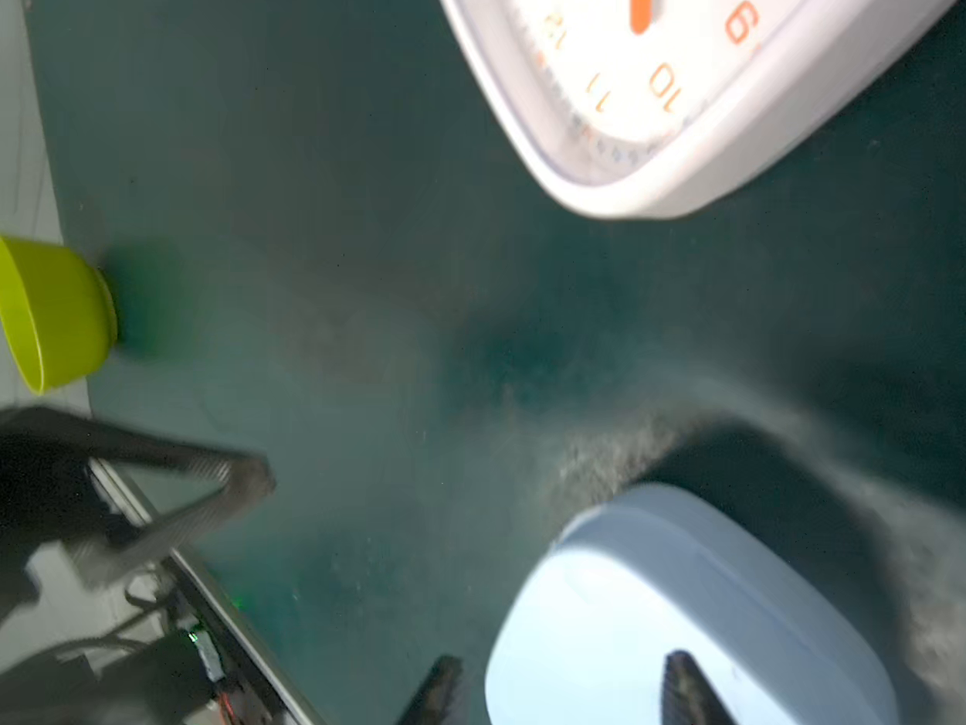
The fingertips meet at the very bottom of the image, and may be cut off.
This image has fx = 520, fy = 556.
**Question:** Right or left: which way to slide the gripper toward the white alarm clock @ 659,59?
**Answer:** right

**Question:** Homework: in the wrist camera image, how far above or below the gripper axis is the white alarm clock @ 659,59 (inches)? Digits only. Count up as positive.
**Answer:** 3.8

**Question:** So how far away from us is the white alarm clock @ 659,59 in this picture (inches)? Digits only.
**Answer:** 3.7

